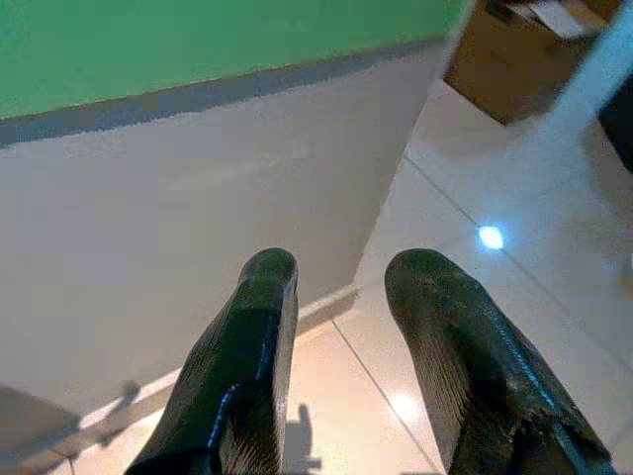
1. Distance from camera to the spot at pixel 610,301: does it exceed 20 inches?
yes
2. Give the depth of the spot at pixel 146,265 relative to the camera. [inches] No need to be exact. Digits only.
17
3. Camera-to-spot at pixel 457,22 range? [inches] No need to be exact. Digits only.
16
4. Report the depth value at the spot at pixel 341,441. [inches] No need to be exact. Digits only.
29
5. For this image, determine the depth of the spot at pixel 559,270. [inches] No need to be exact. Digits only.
38
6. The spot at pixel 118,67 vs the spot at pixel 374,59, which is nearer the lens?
spot at pixel 118,67
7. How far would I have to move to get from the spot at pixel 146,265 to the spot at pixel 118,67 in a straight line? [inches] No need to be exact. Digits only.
9
